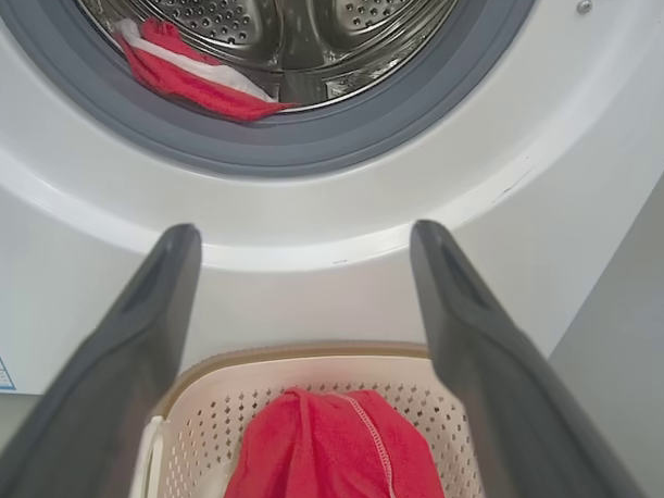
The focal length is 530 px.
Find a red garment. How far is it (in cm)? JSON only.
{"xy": [307, 487], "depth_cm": 39.2}
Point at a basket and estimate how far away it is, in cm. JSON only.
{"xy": [190, 442], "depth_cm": 46.3}
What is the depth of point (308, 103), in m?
0.405
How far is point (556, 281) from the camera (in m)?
0.439
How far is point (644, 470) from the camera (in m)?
0.538
